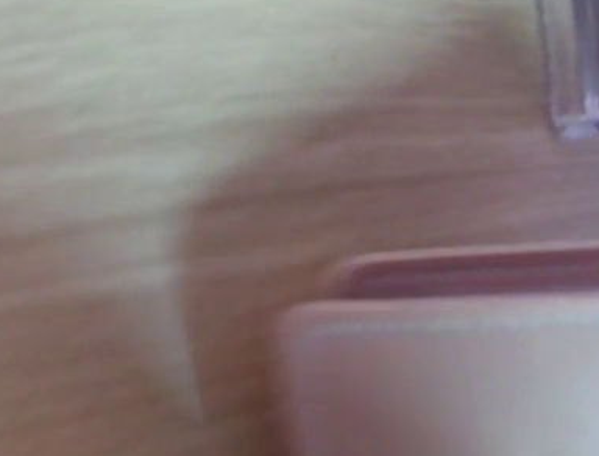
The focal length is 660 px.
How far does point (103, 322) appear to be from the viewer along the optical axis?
0.274 ft

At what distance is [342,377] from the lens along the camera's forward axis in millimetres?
84

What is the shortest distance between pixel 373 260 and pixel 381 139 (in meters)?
0.019

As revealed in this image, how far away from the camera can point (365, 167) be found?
0.341 ft

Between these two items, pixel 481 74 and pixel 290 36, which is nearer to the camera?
pixel 290 36

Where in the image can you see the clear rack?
(560, 25)

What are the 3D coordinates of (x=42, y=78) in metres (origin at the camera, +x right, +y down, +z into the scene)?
(-0.032, -0.019, 0.076)

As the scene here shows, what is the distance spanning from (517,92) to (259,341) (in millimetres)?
70

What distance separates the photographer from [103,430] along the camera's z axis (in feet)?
0.277

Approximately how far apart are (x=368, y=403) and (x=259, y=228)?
0.096 feet

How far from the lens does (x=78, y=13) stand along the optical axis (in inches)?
3.06

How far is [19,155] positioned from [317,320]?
0.141ft

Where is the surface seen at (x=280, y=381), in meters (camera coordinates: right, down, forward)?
(-0.003, 0.023, 0.099)

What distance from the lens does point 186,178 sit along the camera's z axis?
8.8 cm

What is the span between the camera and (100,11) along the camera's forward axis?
79mm

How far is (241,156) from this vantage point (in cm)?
9.2

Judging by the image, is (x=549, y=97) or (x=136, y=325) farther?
(x=549, y=97)
